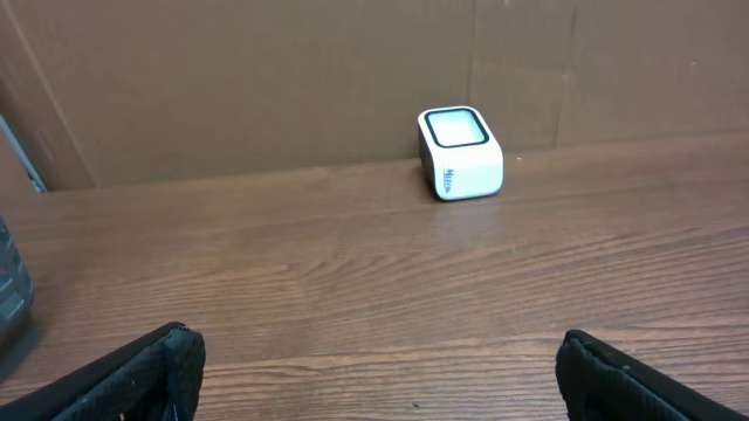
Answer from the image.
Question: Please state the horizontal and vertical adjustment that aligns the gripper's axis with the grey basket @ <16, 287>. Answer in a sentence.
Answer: To center the grey basket @ <16, 287> on the tool axis, the gripper moves 291 millimetres to the left and 117 millimetres down.

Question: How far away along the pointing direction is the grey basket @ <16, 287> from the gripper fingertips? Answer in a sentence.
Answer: The remaining forward travel before the fingers are even with the grey basket @ <16, 287> is 175 millimetres.

